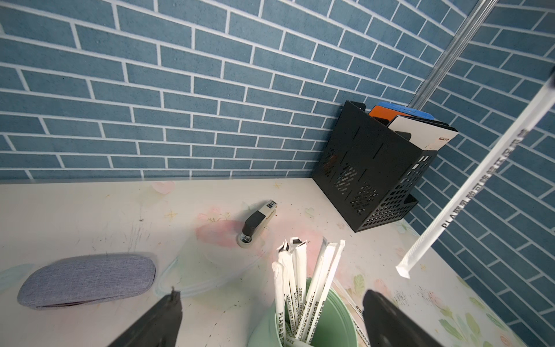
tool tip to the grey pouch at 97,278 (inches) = 14.1
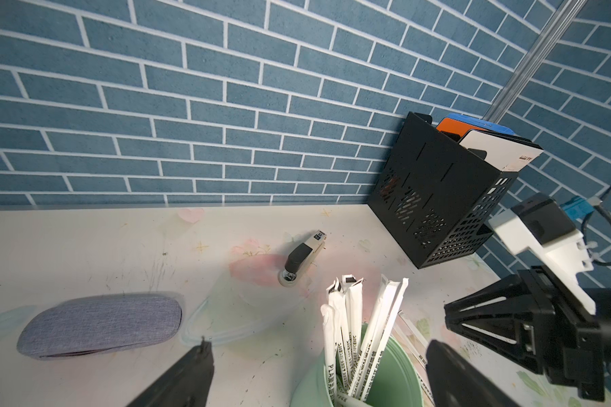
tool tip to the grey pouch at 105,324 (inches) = 13.9
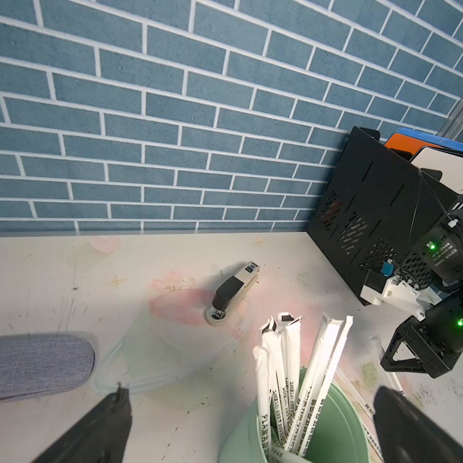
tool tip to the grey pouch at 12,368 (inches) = 13.8
